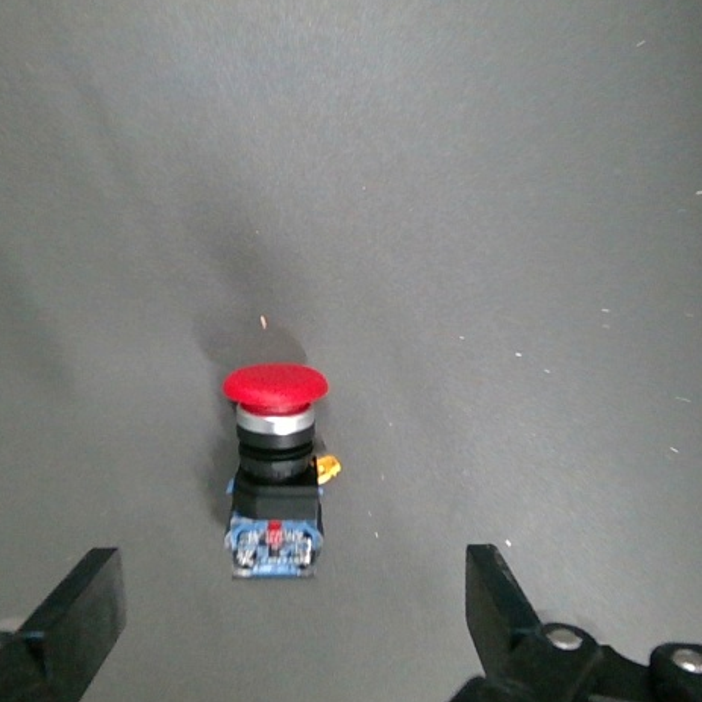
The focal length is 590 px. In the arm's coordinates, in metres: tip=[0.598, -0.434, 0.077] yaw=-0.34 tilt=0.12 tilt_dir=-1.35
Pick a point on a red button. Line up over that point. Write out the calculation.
Red button: at (275, 475)
Where the gripper would land: (296, 504)
Gap right in the image ≈ -0.007 m
Gap up in the image ≈ 0.011 m
Image right, in the arm's axes = (cos(yaw), sin(yaw)) = (cos(-0.34), sin(-0.34)) = (0.943, -0.333)
Image up, in the arm's axes = (-sin(yaw), cos(yaw)) = (0.333, 0.943)
Move = gap right * image right + gap up * image up = -0.007 * (0.943, -0.333) + 0.011 * (0.333, 0.943) = (-0.003, 0.013) m
New position = tip + move = (0.598, -0.434) + (-0.003, 0.013) = (0.595, -0.421) m
Length of the move = sqrt((-0.003)^2 + 0.013^2) = 0.013 m
Already lined up (within 0.02 m)? 0.013 < 0.02, so yes
